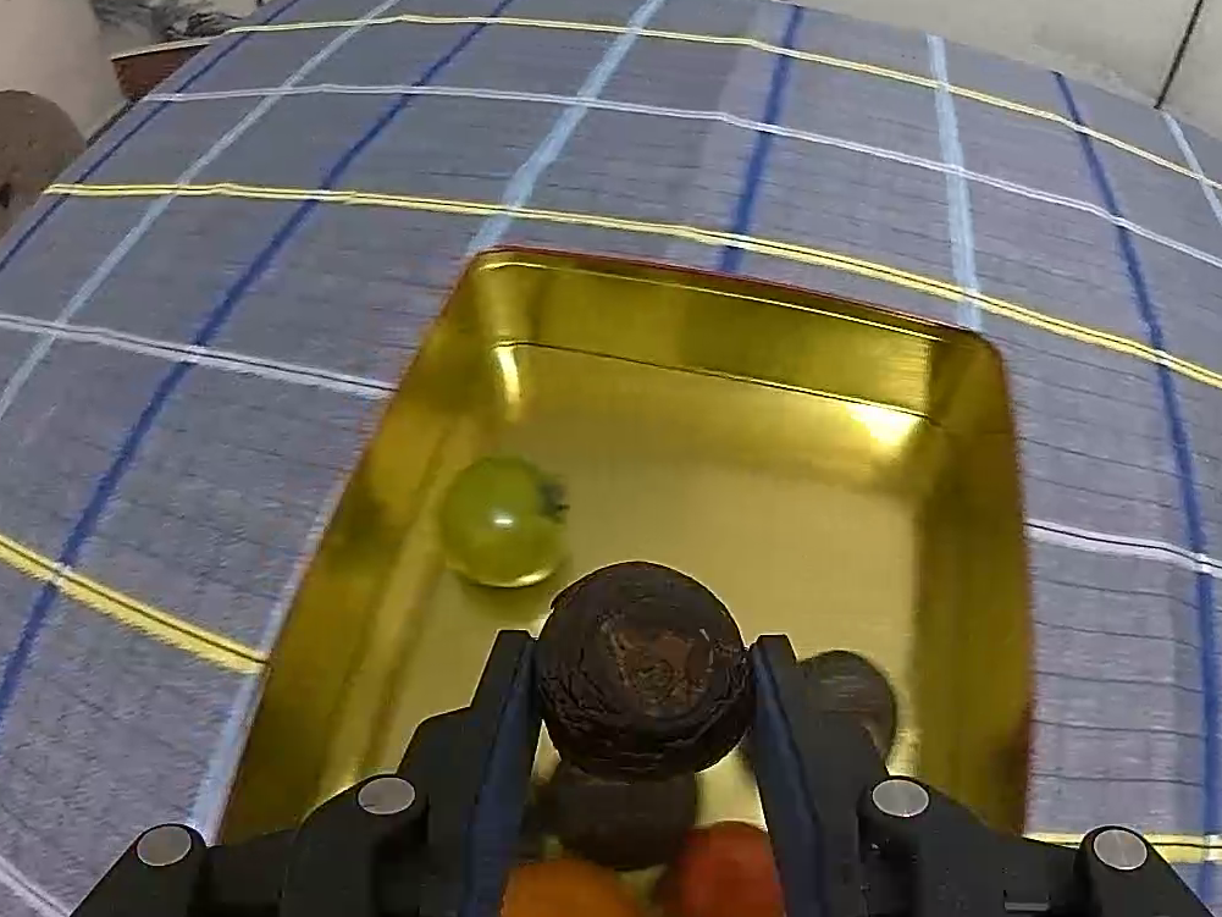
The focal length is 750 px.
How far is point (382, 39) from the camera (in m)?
0.441
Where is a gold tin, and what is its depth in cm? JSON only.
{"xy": [735, 330], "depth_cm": 24.7}
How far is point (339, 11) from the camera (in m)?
0.481
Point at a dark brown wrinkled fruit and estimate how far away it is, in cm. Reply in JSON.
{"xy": [643, 686], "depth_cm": 10.4}
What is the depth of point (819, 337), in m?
0.240
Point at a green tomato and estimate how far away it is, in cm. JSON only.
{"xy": [499, 521], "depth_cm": 20.0}
